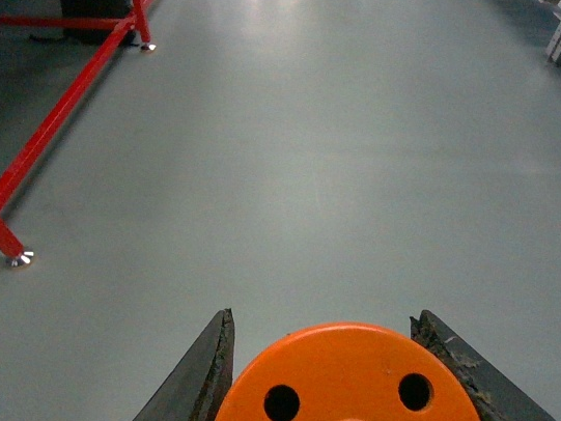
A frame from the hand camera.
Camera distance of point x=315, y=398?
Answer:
7 cm
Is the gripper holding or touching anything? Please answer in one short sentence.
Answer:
No, the gripper doesn't appear to be holding or touching anything.
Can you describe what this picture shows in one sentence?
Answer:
A rounded orange part with two dark holes sits between two black gripper fingers at the bottom of the view, facing a plain grey surface with a red metal frame at the upper left.
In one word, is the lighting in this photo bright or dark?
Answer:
Bright
